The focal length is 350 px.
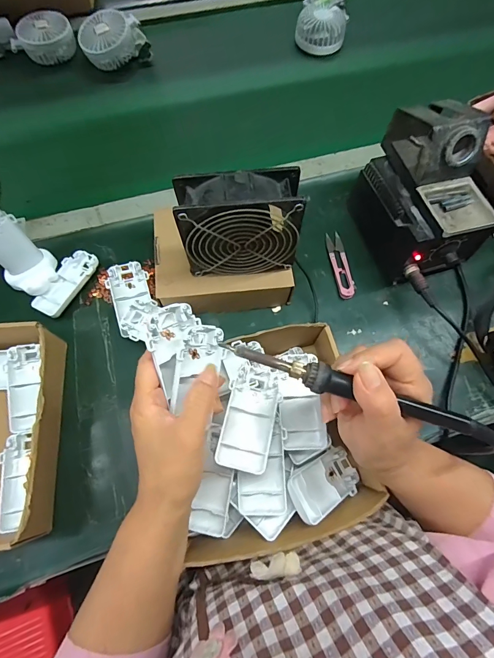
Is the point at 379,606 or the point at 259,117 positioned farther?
the point at 259,117

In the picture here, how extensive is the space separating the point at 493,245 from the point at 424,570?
449 millimetres

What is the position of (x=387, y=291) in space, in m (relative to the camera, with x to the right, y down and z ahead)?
(0.191, -0.051, 0.475)

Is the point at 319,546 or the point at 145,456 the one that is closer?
the point at 145,456

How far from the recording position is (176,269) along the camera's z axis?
0.41 metres

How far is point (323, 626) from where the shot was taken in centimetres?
22.5

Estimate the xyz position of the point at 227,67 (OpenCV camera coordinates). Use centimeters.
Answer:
(-4.0, -53.1, 70.8)

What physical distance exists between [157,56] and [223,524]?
805mm

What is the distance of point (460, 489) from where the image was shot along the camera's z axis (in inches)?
11.83

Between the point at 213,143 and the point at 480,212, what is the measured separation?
1.992ft

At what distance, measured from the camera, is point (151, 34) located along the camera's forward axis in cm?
65.0

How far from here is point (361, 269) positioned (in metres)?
0.48

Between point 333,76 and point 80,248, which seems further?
point 333,76

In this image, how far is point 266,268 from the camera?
1.344 feet

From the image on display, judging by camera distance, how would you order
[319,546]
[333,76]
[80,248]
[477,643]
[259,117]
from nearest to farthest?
1. [477,643]
2. [319,546]
3. [80,248]
4. [333,76]
5. [259,117]

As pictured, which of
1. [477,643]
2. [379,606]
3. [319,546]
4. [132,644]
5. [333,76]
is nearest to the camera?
[477,643]

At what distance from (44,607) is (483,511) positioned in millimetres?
662

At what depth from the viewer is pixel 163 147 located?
794 mm

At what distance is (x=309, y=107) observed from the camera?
2.440 feet

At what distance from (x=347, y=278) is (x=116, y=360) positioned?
318 mm

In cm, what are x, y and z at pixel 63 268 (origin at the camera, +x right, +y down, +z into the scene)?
(-24.2, -8.0, 46.1)

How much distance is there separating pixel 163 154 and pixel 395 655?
886 millimetres

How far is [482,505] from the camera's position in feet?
0.98
